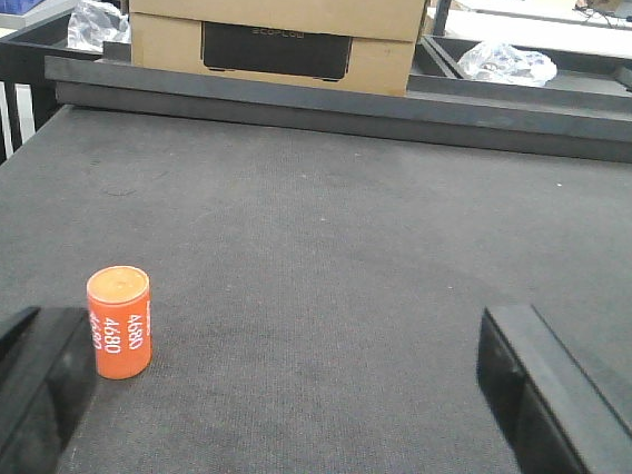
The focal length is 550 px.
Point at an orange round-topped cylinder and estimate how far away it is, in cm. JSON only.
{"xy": [118, 290], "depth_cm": 42.1}
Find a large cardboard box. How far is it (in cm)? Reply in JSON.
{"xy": [308, 12], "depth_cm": 87.4}
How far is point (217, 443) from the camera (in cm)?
40.5
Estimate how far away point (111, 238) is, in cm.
61.7
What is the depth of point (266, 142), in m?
0.89
